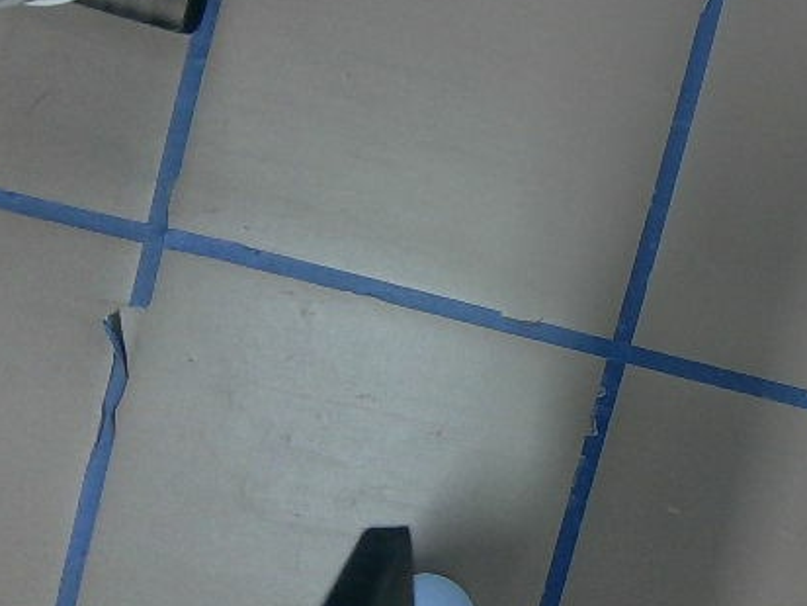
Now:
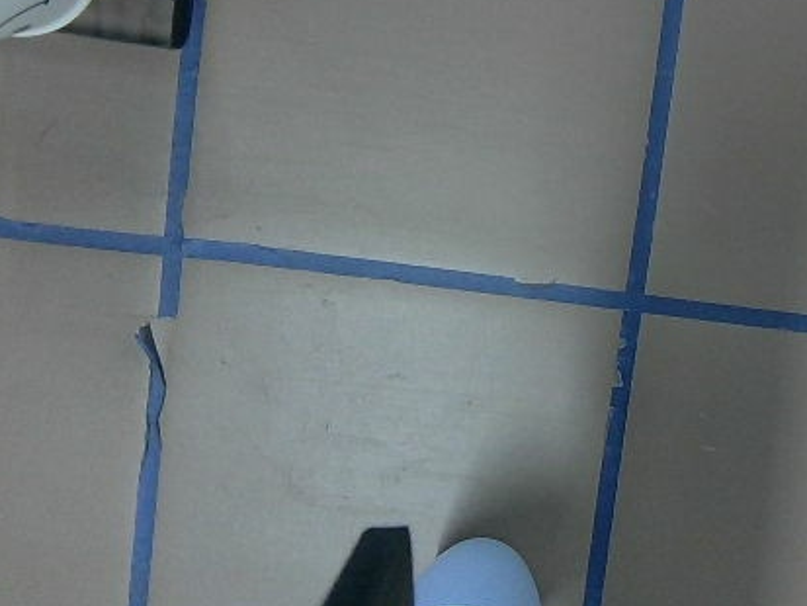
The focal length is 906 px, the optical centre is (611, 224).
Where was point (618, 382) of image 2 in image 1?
[592, 430]
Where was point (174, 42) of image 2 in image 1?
[185, 26]
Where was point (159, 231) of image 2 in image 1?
[143, 218]
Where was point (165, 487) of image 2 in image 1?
[111, 481]
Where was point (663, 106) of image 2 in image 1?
[675, 157]
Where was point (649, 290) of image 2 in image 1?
[636, 341]
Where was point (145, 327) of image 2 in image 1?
[114, 314]
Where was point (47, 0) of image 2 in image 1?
out of view
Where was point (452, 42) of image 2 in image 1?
[469, 64]
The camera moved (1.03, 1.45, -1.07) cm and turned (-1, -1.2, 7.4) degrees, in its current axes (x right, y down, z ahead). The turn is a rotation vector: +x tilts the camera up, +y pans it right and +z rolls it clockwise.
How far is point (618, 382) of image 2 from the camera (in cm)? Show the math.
Same point in image 1: (592, 430)
Lens distortion: small
Without the rotation = (592, 430) rotated by (1, 1.2, -7.4) degrees = (637, 413)
Disparity in y = 413 − 382 = 31 px
Pixels from centre = 413 − 224 = 189 px
Depth = (focal length × move down − pixels from centre × move ahead) / disparity = (906 × 1.45 − 189 × (-1.07)) / 31 = (1313.7 − (-202.23)) / 31 = 1515.93 / 31 = 48.9 cm
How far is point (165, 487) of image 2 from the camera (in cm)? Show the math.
Same point in image 1: (111, 481)
Lens distortion: small
Without the rotation = (111, 481) rotated by (1, 1.2, -7.4) degrees = (173, 521)
Disparity in y = 521 − 487 = 34 px
Pixels from centre = 521 − 224 = 297 px
Depth = (focal length × move down − pixels from centre × move ahead) / disparity = (906 × 1.45 − 297 × (-1.07)) / 34 = (1313.7 − (-317.79)) / 34 = 1631.49 / 34 = 48.0 cm
